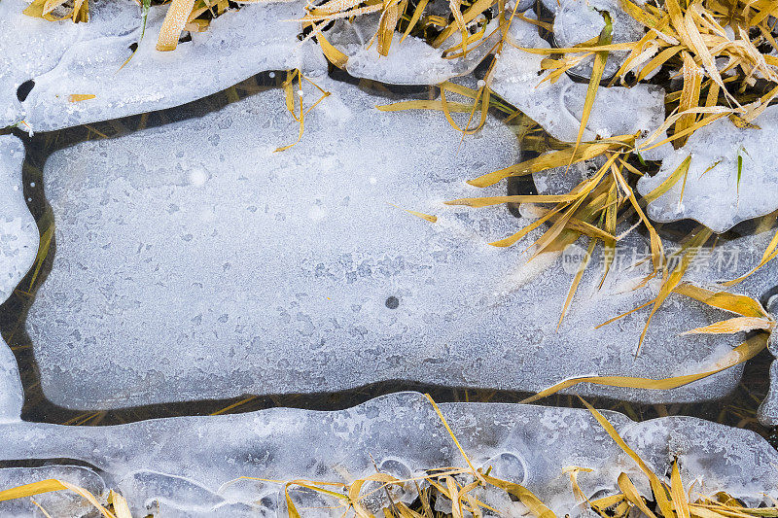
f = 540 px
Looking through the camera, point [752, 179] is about 13 in away.
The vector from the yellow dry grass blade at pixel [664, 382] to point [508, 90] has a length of 8 in.
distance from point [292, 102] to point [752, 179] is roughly 11 in
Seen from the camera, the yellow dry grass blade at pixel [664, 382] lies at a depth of 13 in.
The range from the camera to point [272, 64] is 13 in.
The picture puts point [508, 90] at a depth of 13 in.
